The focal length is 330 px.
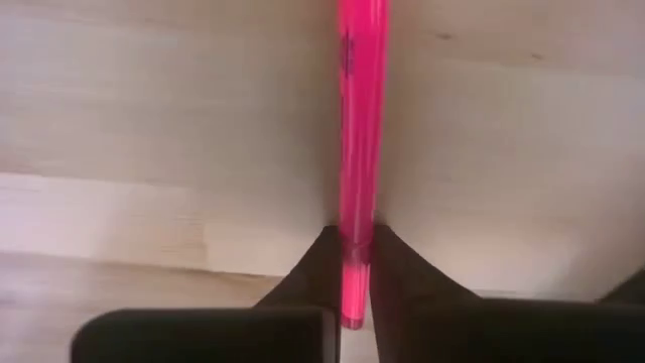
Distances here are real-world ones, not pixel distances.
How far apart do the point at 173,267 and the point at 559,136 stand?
14.4 centimetres

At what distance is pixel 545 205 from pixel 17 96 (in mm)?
159

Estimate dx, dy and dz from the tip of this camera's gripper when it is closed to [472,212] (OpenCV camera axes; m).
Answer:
(0.041, -0.009, 0.001)

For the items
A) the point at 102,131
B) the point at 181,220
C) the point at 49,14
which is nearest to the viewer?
the point at 49,14

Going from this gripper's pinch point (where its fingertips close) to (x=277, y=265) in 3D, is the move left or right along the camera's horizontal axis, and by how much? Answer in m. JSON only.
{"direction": "left", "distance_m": 0.028}

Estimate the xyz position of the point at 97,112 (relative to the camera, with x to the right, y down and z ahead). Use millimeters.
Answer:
(-61, -20, 89)

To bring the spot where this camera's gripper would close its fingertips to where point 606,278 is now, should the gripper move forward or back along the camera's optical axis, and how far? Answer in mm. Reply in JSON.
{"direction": "forward", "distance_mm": 24}

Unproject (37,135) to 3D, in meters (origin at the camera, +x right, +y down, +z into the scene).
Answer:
(-0.083, -0.014, 0.095)

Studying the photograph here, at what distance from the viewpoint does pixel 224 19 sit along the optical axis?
7.2 cm

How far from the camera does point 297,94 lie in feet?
0.275

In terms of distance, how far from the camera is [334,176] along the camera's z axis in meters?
0.102

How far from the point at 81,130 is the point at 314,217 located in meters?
0.075

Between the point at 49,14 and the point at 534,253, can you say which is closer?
the point at 49,14

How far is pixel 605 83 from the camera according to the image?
0.078m

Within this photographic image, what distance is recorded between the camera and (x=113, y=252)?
0.131m

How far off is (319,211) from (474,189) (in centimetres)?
5.1

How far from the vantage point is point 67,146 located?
97 mm

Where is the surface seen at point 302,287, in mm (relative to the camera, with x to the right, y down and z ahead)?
(-3, 21, 65)

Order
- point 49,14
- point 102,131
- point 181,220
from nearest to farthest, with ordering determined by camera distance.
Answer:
point 49,14
point 102,131
point 181,220

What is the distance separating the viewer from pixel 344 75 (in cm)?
7.7

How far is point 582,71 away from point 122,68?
0.112 m

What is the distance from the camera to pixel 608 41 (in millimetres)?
72

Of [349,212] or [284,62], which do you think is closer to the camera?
[284,62]

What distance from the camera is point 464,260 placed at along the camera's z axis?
128 mm

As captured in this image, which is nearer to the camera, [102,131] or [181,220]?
[102,131]

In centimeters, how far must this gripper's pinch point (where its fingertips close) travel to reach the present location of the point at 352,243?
0.3
